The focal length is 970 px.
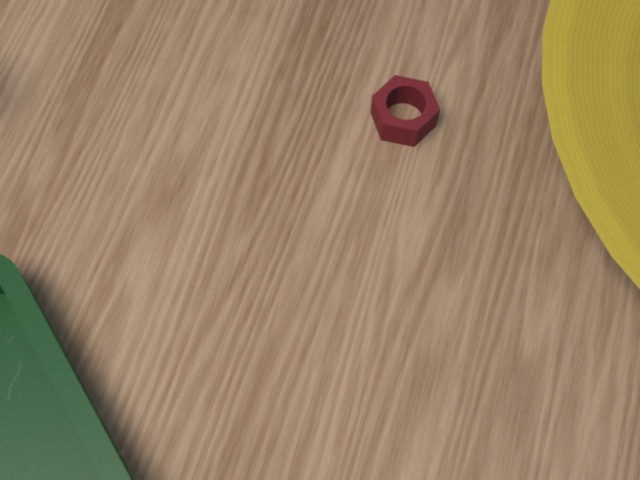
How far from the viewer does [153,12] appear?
13.23 inches

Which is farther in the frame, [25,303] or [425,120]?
[425,120]

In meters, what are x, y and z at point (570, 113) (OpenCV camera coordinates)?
(0.077, -0.039, 0.299)

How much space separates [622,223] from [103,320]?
155 mm

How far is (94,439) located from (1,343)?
0.049 m

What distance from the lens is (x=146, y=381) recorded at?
0.279 metres

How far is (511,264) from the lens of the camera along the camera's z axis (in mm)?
296

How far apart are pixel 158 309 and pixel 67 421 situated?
4.2 cm

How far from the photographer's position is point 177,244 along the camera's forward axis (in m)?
0.298

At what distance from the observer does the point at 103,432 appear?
0.830ft

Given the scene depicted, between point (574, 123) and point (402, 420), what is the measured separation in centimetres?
10.5

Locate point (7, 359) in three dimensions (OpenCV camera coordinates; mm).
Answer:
(-90, 34, 278)

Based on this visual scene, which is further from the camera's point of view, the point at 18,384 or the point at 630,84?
the point at 630,84

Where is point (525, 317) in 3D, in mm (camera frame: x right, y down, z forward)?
(61, 23, 289)

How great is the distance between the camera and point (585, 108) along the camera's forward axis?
302 millimetres

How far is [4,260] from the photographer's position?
10.78 inches

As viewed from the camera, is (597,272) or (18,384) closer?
(18,384)

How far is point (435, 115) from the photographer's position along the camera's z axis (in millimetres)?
308

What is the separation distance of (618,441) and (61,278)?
6.68 inches

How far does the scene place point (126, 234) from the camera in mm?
299

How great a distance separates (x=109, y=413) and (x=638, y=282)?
154 mm
